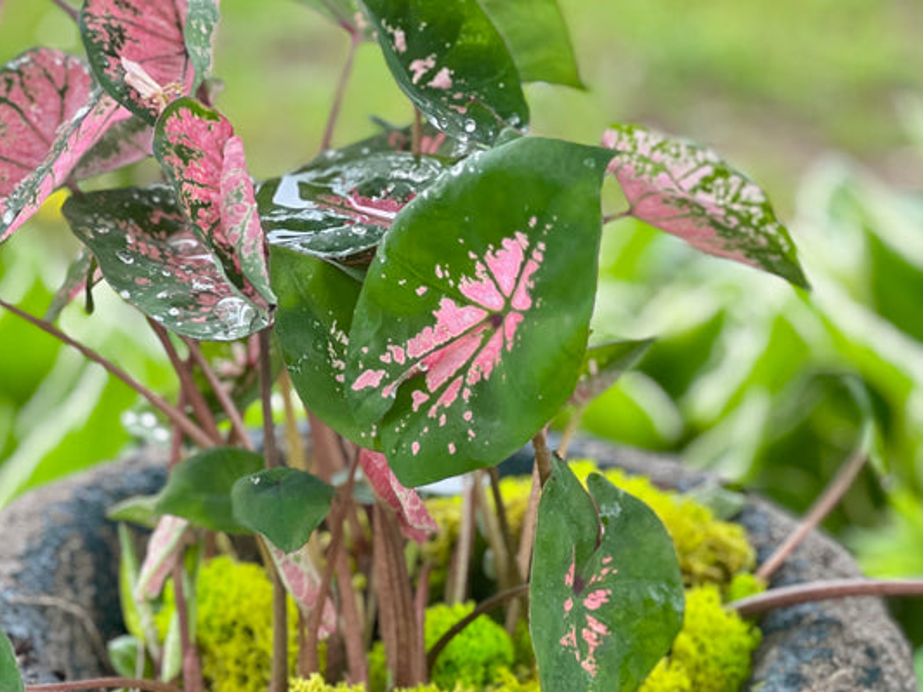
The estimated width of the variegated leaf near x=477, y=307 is 8.1 cm.
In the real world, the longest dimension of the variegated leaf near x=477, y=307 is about 13.3 cm.
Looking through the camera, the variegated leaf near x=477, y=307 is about 67.7 cm away.
